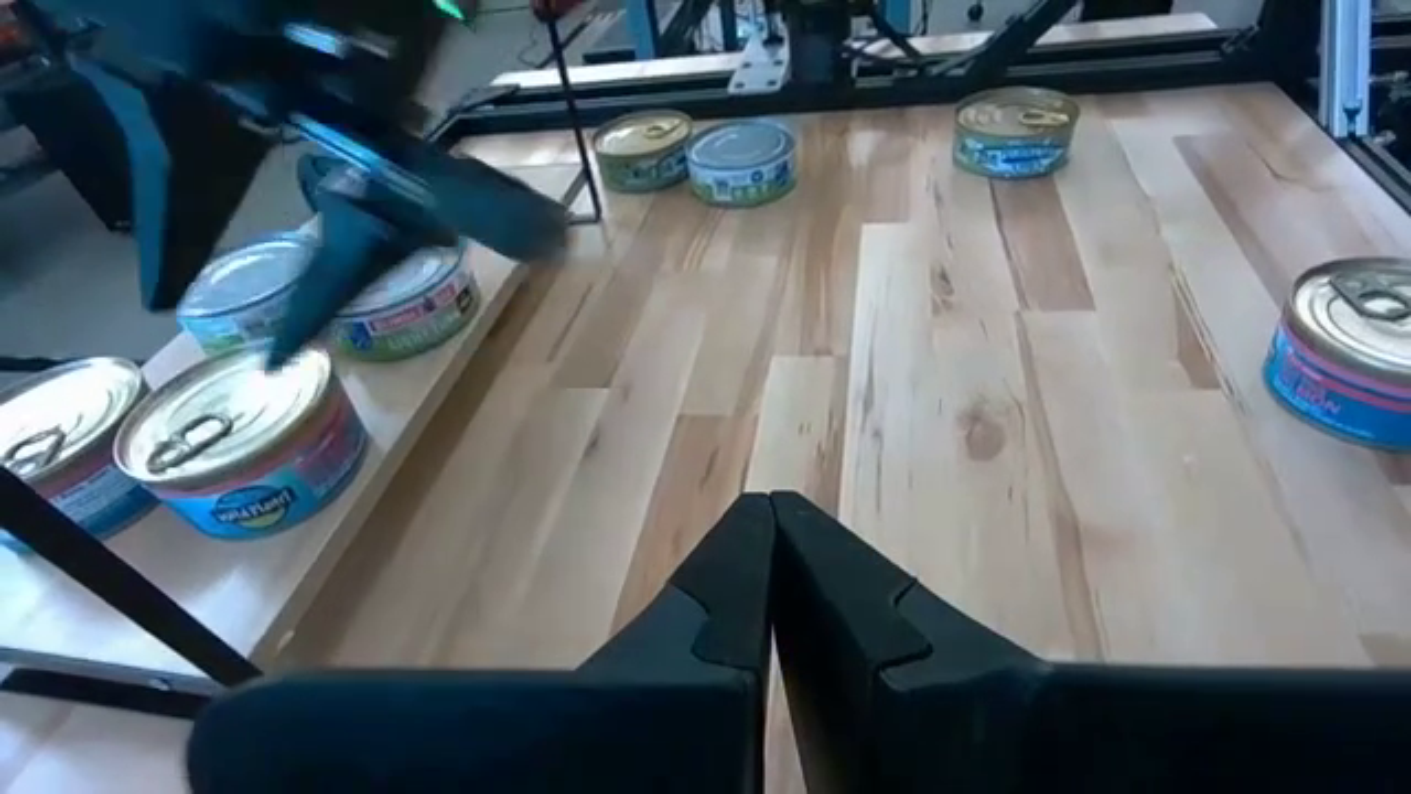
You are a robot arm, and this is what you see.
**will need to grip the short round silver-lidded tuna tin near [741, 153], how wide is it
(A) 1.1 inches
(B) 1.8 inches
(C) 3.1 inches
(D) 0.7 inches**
(C)

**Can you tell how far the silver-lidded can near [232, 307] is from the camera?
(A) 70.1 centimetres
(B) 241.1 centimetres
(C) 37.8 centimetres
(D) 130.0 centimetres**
(C)

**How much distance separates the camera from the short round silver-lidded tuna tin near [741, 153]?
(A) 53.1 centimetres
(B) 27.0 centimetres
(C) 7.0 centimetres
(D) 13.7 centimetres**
(A)

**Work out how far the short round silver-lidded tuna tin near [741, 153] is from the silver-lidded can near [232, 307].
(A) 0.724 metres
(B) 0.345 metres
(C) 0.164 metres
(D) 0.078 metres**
(B)

